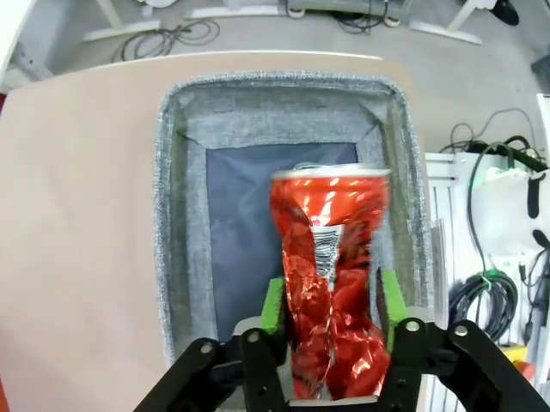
**Question:** What depth would a depth sensor at the camera report for the crushed can at (x=331, y=283)?
**Answer:** ~11.8 cm

**Question:** Straight-line distance, the spot at pixel (x=200, y=31) to the crushed can at (x=331, y=283)?
**Answer:** ~135.2 cm

**Question:** Find the distance between the spot at pixel (x=223, y=227) and the camera.
**Answer:** ~31.4 cm

